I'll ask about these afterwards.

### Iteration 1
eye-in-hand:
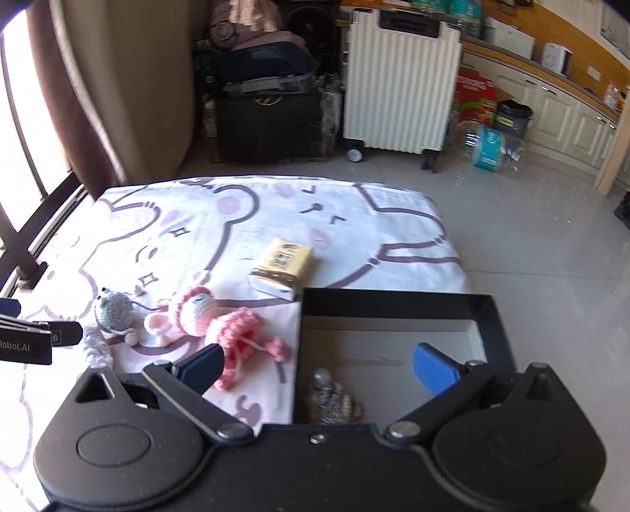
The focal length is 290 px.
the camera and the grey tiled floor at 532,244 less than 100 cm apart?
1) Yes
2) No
1
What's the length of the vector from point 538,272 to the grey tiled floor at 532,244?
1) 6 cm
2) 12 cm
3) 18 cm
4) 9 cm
2
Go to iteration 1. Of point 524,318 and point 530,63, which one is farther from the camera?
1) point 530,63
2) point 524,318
1
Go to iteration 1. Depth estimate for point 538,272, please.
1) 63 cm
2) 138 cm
1

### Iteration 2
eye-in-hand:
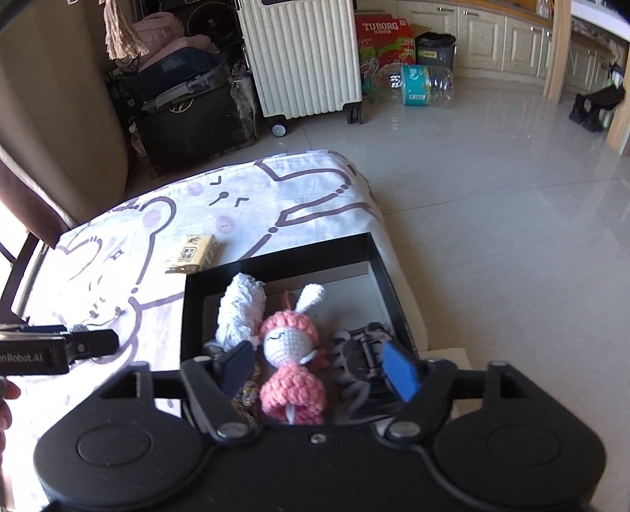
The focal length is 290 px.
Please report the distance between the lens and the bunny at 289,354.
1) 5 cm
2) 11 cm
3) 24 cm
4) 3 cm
3

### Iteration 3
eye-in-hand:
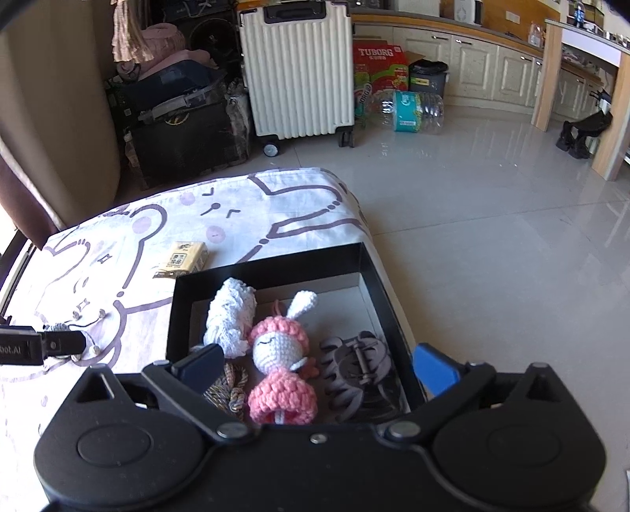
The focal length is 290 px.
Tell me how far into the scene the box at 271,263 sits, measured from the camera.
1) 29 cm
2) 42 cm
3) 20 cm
1
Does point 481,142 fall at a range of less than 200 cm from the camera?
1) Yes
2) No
1
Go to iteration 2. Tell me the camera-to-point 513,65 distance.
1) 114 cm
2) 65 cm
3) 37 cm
1
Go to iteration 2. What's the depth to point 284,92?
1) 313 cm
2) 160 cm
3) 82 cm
3
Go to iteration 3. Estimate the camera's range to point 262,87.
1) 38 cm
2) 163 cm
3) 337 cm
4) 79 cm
4
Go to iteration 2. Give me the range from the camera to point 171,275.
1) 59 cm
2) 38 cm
2
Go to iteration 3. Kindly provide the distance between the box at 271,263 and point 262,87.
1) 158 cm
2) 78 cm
2
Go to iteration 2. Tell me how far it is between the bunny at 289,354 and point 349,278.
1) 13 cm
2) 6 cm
1
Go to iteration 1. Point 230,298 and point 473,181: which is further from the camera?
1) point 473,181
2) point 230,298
1
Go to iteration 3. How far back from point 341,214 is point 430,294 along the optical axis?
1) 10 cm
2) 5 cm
1
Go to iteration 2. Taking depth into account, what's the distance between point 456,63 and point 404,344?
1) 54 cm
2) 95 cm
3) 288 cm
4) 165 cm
4
